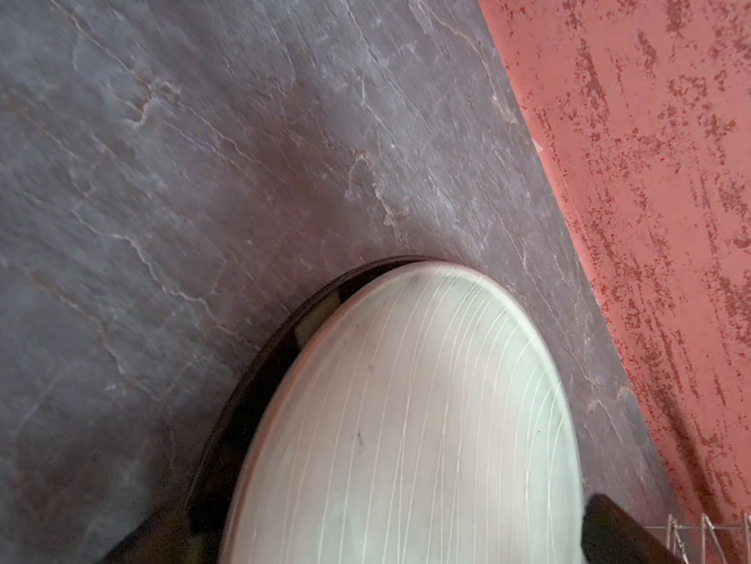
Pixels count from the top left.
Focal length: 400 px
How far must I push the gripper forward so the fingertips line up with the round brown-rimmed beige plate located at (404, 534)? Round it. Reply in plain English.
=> Moving straight along its axis, the tool tip reaches the level of the round brown-rimmed beige plate located at (404, 534) after 4 centimetres.
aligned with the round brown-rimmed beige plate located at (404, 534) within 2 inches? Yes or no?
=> No.
